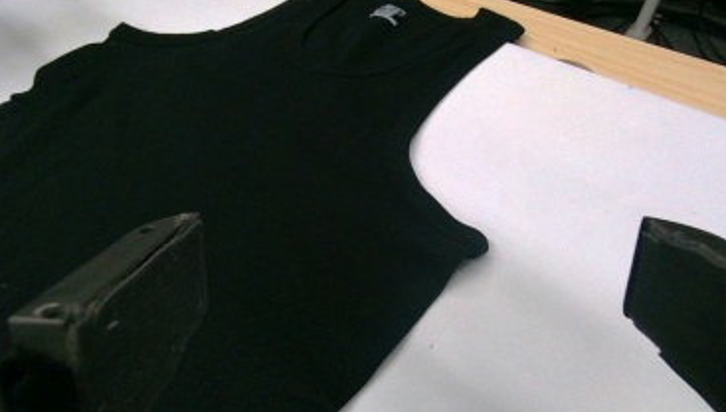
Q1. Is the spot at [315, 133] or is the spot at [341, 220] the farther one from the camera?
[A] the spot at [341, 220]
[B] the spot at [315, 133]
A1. [B] the spot at [315, 133]

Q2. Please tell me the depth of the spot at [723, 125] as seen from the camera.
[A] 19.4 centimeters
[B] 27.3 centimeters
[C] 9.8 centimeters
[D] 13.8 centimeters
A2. [B] 27.3 centimeters

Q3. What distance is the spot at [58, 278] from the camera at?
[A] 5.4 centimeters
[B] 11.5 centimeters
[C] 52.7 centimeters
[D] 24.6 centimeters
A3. [D] 24.6 centimeters

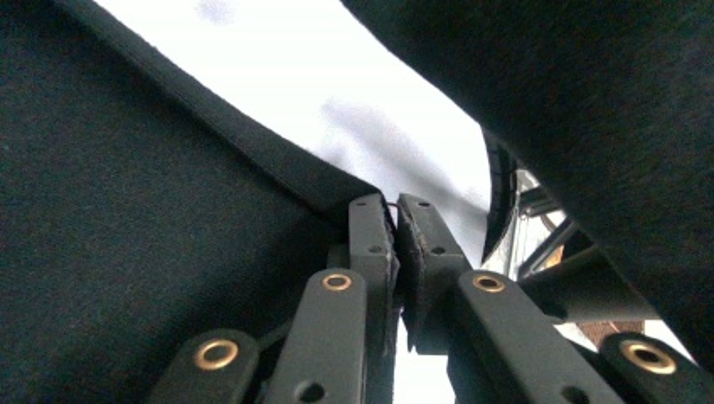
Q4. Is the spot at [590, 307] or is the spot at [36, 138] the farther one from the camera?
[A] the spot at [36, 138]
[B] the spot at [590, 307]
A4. [B] the spot at [590, 307]

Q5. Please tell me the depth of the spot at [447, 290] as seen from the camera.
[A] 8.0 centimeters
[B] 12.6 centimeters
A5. [A] 8.0 centimeters

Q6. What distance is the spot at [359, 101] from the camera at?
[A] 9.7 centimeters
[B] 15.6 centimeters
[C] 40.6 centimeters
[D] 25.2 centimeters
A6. [B] 15.6 centimeters

